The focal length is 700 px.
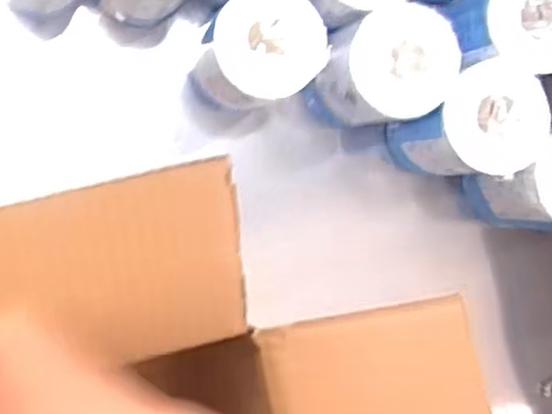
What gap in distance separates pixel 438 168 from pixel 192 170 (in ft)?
1.41

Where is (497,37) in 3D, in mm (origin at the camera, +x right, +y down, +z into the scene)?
(188, -155, 692)

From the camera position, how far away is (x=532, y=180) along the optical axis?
70.6 centimetres

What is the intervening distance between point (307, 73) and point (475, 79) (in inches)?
5.99

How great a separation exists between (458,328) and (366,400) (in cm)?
5.8

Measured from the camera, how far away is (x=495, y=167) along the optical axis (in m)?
0.69

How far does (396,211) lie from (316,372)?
48.2 centimetres

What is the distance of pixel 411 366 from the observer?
0.39 m

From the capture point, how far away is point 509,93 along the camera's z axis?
0.69 m

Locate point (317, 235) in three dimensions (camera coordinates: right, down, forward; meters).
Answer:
(0.038, 0.029, 0.811)

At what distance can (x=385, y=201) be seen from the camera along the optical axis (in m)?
0.83

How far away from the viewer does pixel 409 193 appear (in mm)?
842

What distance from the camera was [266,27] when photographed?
613 millimetres

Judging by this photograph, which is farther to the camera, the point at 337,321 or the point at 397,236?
the point at 397,236

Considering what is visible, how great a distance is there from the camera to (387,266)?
0.86m

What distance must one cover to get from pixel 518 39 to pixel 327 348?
42.9cm

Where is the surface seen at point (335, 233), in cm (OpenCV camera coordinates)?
(5.7, 2.6, 81.6)

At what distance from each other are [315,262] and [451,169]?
0.627ft

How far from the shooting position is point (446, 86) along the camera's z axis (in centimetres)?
67.1
